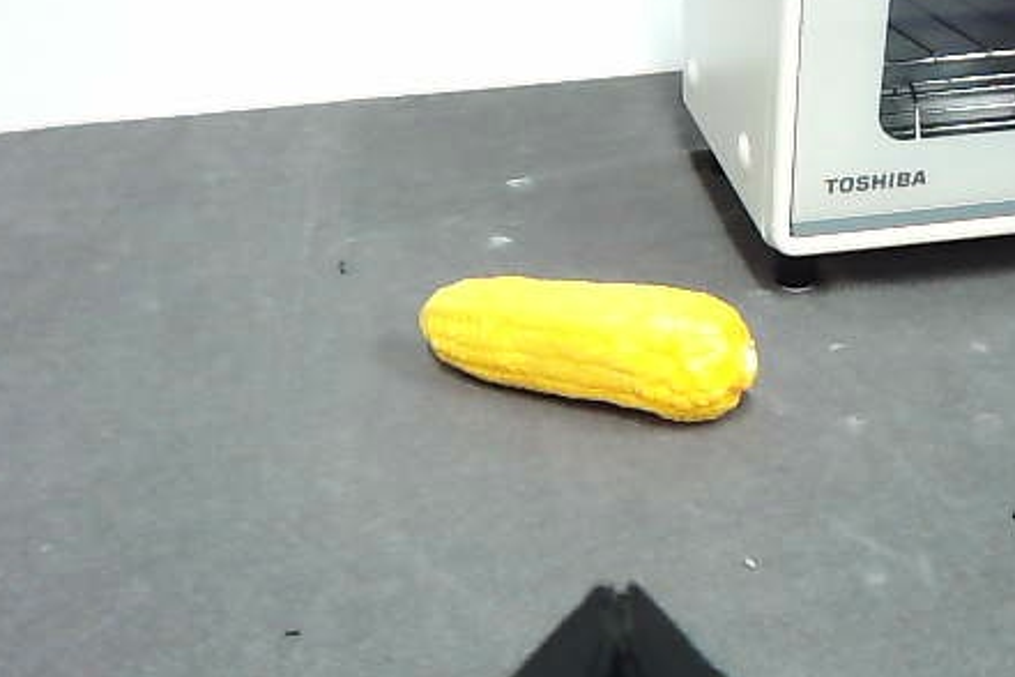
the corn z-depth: 35.1 cm
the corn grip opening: 4.1 cm
